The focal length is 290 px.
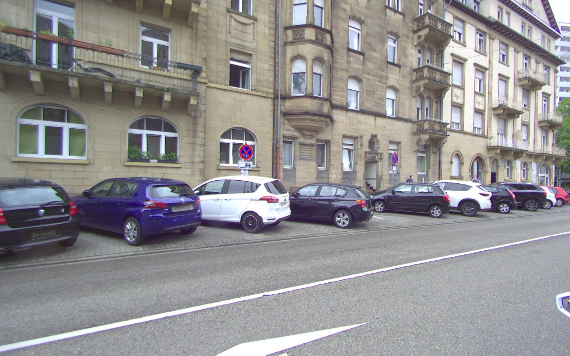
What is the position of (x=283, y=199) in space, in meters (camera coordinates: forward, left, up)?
(9.07, 0.11, -0.58)

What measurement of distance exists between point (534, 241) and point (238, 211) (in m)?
8.17

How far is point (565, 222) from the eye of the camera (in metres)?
12.0

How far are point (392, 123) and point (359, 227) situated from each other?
511 inches

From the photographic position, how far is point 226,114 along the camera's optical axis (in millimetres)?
14126

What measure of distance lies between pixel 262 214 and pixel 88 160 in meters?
7.44

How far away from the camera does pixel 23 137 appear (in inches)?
413

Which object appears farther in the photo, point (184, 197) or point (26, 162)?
point (26, 162)

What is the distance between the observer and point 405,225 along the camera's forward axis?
1078 cm

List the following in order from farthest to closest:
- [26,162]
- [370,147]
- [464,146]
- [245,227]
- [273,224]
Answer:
[464,146]
[370,147]
[26,162]
[273,224]
[245,227]

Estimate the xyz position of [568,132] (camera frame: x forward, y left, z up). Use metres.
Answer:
(64.62, -62.23, 10.22)

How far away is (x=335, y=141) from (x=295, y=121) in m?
3.23

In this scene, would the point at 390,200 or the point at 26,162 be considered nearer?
the point at 26,162

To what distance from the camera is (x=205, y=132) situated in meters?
13.6

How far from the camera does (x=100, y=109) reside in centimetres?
1113

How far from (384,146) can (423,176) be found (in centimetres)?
488

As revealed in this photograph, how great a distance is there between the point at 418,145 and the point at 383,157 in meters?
3.40

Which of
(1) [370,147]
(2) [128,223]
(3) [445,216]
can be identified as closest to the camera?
(2) [128,223]

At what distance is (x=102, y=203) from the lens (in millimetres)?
7067

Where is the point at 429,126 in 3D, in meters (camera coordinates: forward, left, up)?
(20.98, -10.24, 3.69)

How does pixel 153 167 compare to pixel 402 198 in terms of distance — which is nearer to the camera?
pixel 153 167

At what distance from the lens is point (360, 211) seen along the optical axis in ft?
31.1

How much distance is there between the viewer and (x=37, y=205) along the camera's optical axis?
5445mm
